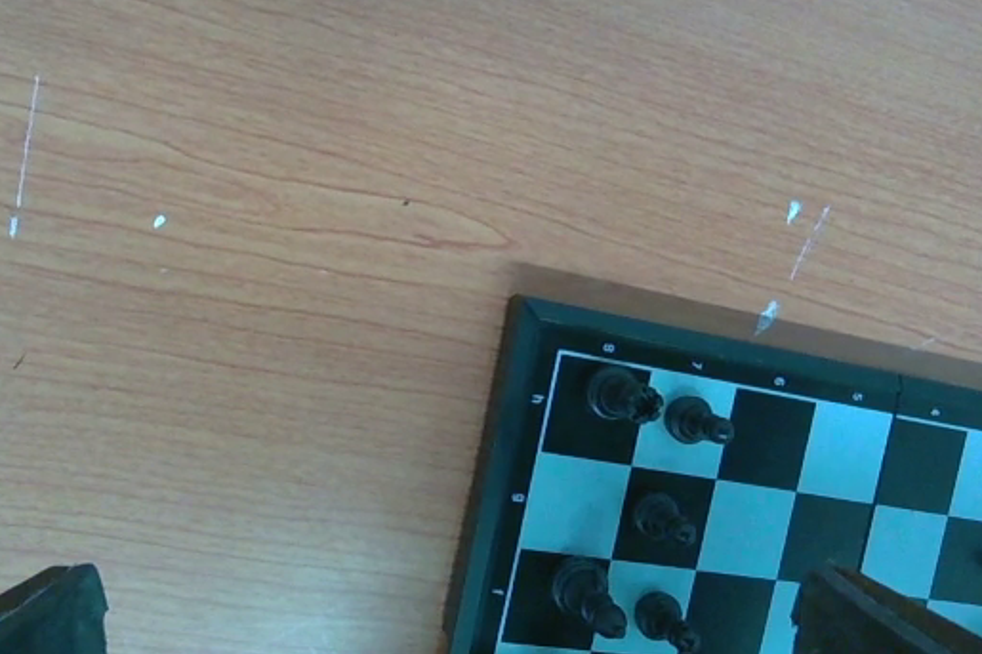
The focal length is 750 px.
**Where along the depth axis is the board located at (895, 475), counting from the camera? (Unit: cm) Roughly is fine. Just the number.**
26

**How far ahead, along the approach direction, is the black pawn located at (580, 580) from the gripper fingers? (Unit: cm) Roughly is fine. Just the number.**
11

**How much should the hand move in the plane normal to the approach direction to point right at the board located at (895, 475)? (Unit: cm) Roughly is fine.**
right: 16 and down: 8

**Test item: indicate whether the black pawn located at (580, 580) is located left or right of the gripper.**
right

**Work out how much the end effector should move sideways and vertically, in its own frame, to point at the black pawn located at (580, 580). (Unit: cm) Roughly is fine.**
right: 4 and down: 9

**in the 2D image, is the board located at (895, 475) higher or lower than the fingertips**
higher

